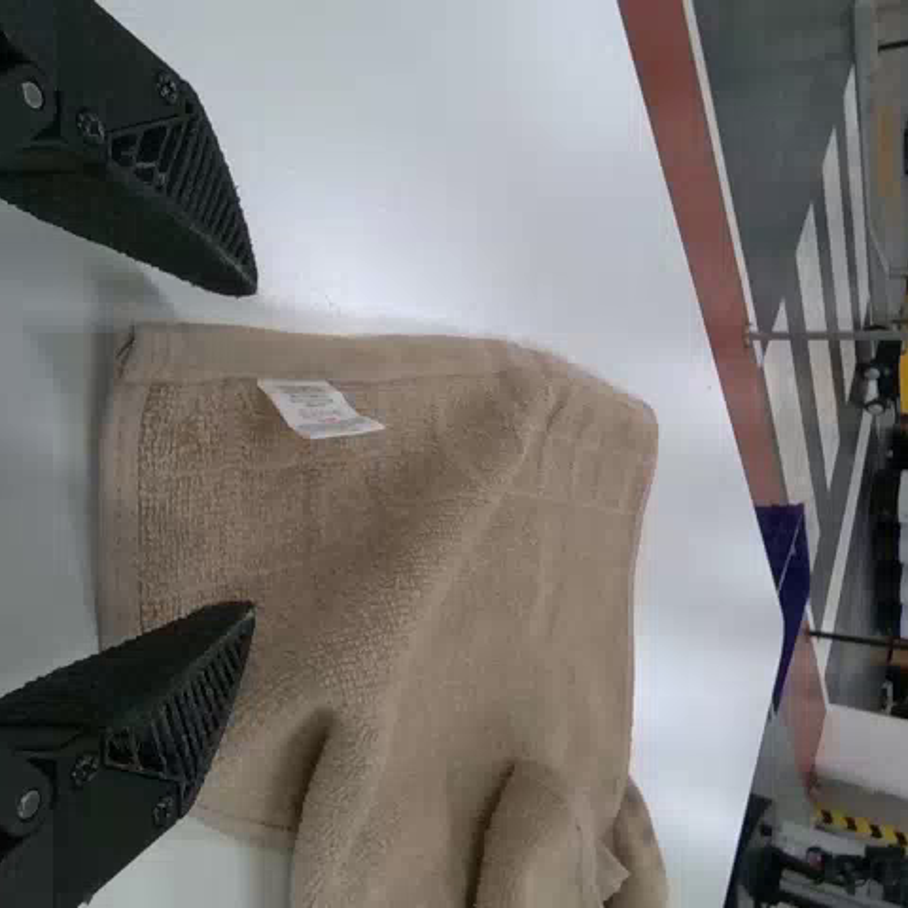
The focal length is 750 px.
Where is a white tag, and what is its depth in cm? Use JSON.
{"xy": [322, 407], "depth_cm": 22.9}
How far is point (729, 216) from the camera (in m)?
3.26
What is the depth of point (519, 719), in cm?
32.9
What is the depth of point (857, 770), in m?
5.84
